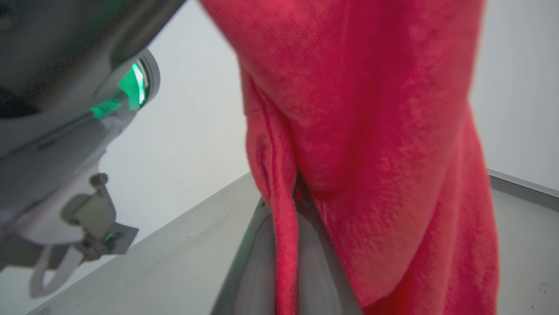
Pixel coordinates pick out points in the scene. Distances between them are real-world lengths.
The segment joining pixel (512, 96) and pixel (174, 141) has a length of 887 millimeters.
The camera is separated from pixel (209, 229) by 714 millimeters.
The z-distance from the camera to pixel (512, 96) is 488 millimeters.
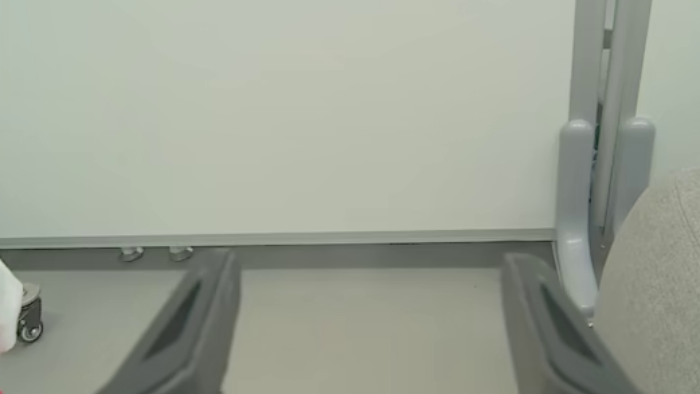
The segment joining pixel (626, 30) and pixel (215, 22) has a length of 471 millimeters.
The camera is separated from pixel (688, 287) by 416 millimeters.
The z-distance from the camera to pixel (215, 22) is 794 millimeters.
